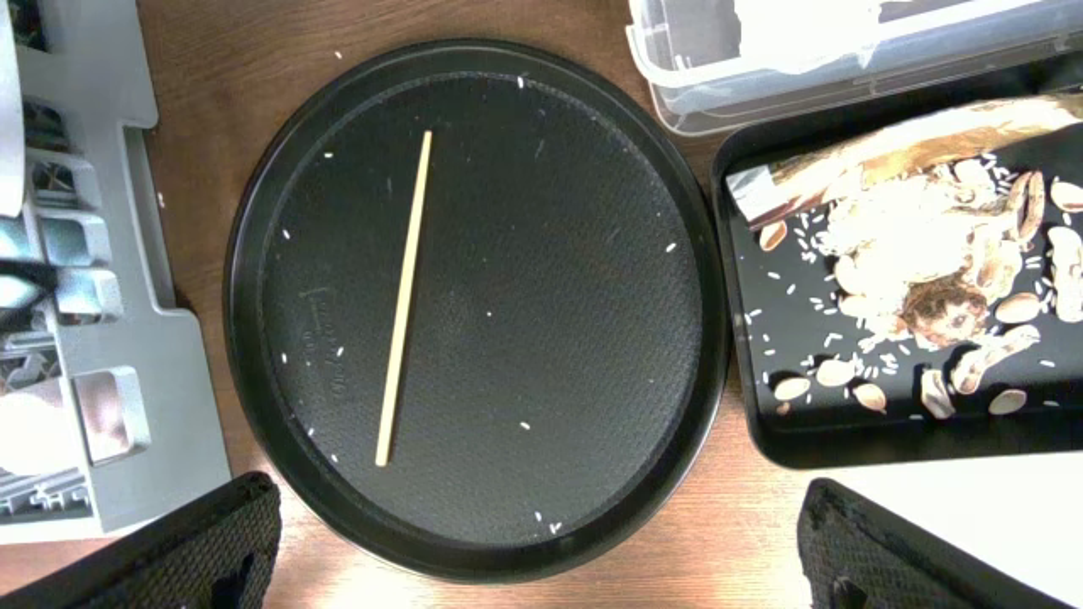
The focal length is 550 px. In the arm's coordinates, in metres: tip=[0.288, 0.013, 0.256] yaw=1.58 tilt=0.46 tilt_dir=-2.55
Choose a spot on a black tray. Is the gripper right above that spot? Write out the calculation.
Black tray: pixel (833, 433)
Where the gripper would land: (648, 339)
Gap right in the picture: about 0.107 m
Gap up in the picture: about -0.051 m
Picture right, in the arm's axes = (cos(yaw), sin(yaw)) = (cos(1.58), sin(1.58)) = (-0.009, 1.000)
Picture up, in the arm's axes = (-sin(yaw), cos(yaw)) = (-1.000, -0.009)
Move = gap right * picture right + gap up * picture up = 0.107 * (-0.009, 1.000) + (-0.051) * (-1.000, -0.009) = (0.050, 0.107) m
New position = tip + move = (0.288, 0.013) + (0.050, 0.107) = (0.338, 0.120) m
Length of the move = sqrt(0.050^2 + 0.107^2) = 0.118 m
Lined up (within 0.02 m)? 0.118 >= 0.02, so no
